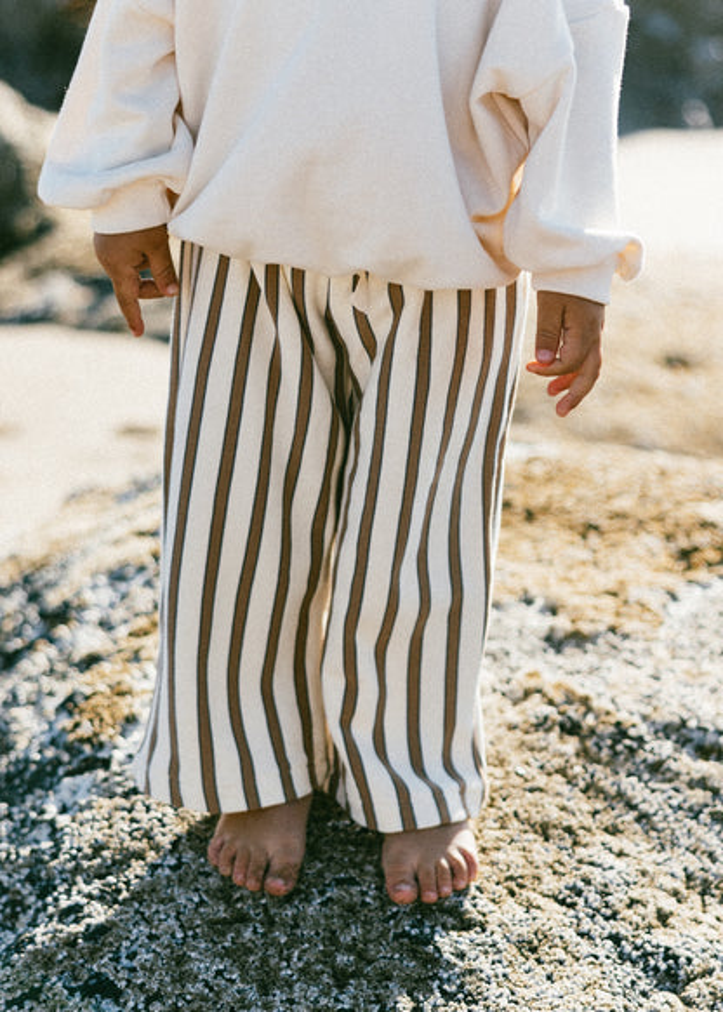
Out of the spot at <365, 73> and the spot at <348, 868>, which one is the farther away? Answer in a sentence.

The farther one is the spot at <348, 868>.

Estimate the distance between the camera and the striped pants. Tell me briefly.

Somewhere near 1.46 meters.

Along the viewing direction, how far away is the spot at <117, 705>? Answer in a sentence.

It's roughly 1.62 meters from the lens.

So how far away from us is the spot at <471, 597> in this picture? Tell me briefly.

Around 1.43 meters.

